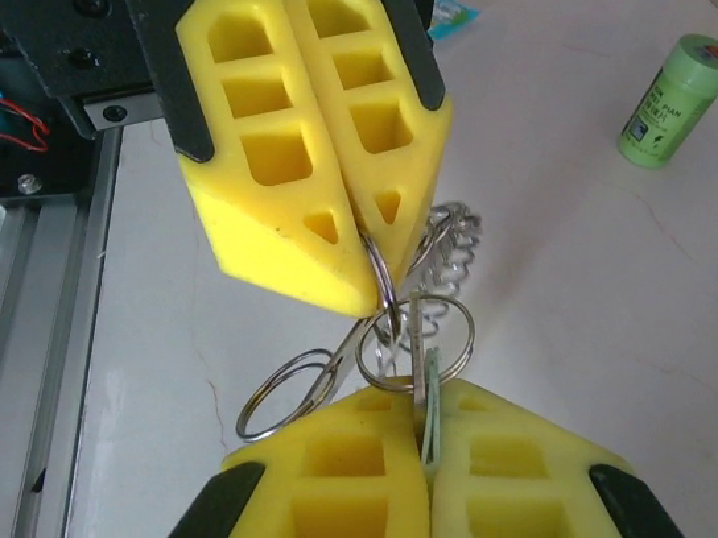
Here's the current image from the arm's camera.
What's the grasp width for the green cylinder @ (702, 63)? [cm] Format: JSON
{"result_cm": 4.6}

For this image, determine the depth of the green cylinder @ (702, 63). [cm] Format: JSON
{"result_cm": 38.4}

